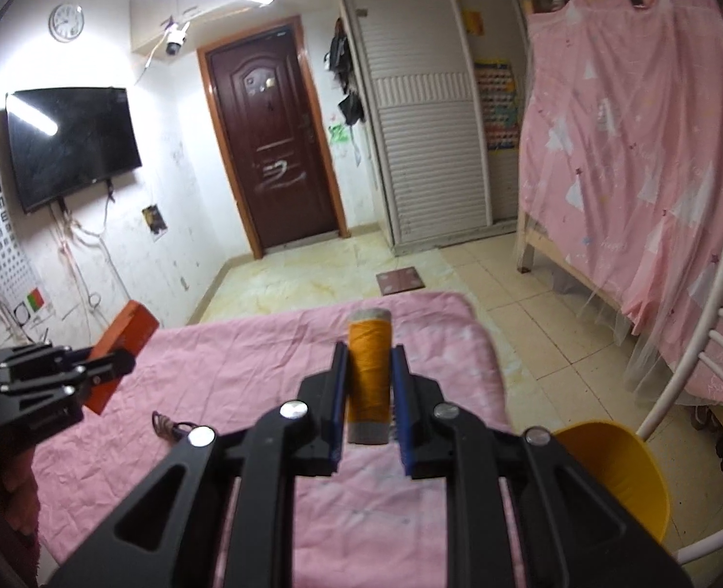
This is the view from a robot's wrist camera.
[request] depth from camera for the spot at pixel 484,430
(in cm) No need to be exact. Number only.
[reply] 7
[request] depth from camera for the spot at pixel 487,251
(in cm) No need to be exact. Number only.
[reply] 195
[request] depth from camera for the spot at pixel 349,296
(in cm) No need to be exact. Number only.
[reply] 184
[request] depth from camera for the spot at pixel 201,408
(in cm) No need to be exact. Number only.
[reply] 26
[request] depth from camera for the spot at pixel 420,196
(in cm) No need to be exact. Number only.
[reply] 195
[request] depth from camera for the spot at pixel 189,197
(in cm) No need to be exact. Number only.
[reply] 209
